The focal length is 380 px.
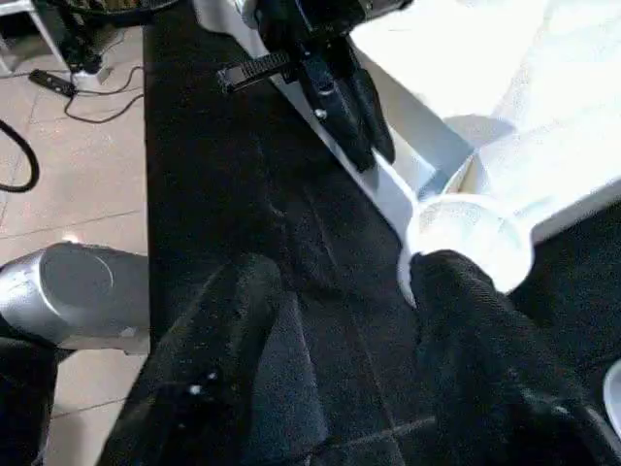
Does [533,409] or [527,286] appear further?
[527,286]

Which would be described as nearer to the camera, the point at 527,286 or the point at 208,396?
the point at 208,396

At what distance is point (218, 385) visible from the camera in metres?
0.061

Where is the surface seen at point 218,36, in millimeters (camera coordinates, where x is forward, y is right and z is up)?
(347, -85, 182)

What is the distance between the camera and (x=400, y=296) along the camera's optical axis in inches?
7.36

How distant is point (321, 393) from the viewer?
0.520ft

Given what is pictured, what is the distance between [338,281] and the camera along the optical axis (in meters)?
0.191

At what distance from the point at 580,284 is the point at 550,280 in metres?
0.014

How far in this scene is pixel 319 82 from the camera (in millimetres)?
193

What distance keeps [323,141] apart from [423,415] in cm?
17.5

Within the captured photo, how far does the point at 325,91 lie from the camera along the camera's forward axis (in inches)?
7.61

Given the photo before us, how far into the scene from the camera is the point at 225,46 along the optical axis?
33.6 centimetres

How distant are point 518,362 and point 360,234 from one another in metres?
0.147

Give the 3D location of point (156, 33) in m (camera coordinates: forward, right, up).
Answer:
(0.352, -0.143, 0.188)

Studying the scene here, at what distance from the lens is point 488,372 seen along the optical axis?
6.6cm
